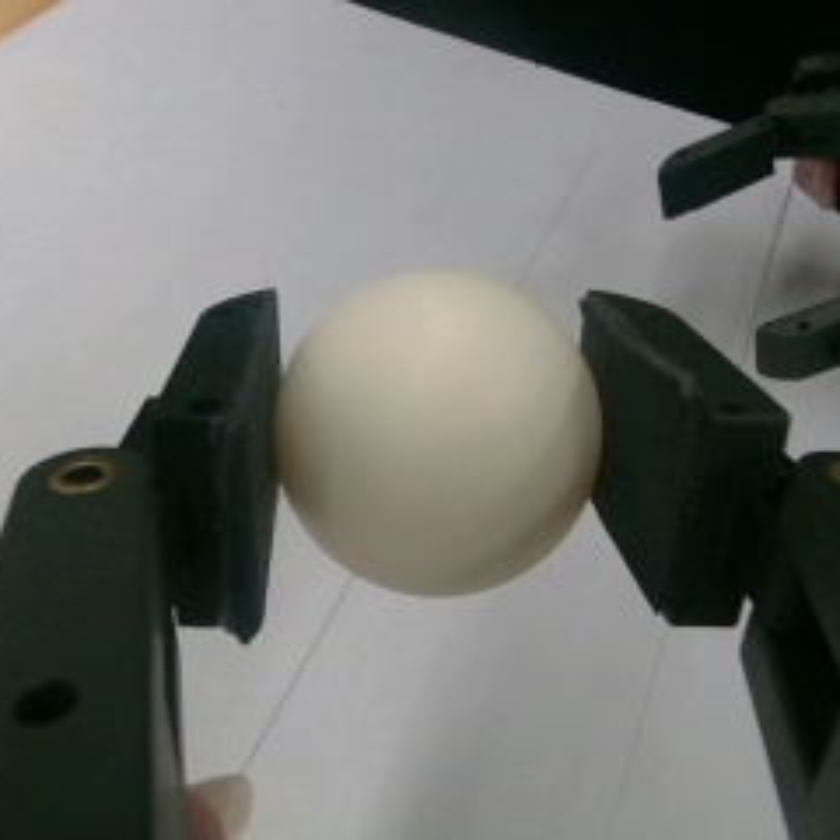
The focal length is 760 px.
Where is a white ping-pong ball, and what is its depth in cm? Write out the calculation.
Position in the image: (435, 421)
Endpoints: (437, 274), (437, 593)
Size in the image = 593 − 274 = 319 px
Real size ≈ 4.3 cm
Depth = focal length × real size / size in the image = 760 × 4.3 / 319 = 10.2 cm
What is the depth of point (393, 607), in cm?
22.8
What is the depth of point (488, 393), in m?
0.095
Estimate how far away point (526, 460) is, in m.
0.095
